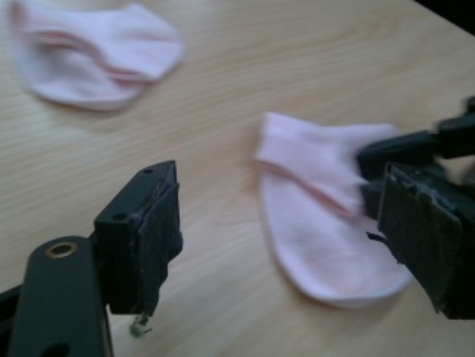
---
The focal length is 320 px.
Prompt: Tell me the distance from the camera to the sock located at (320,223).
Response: 16.2 cm.

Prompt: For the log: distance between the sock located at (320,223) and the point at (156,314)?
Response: 8.7 cm.

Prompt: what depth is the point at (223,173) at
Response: 18.1 cm.

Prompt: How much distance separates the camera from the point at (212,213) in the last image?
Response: 16.3 cm.

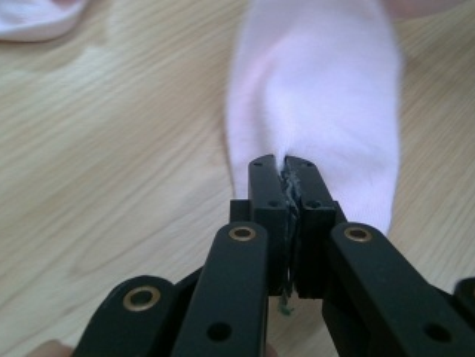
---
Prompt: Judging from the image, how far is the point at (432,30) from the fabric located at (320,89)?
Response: 8.8 cm.

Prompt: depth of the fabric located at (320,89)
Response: 13.4 cm.

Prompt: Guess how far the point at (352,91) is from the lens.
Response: 13.7 cm.

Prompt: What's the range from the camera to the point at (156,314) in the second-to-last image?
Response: 12.8 cm.

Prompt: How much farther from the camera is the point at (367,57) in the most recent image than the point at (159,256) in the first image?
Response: 6.6 cm.

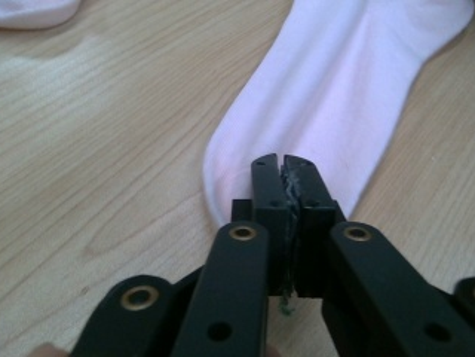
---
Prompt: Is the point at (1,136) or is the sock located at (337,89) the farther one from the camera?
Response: The sock located at (337,89).

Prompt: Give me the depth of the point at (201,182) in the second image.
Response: 11.9 cm.

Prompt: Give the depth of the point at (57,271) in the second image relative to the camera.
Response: 10.2 cm.

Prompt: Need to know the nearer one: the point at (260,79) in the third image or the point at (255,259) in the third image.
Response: The point at (255,259) in the third image.

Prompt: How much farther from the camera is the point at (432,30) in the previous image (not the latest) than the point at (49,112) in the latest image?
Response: 4.5 cm.

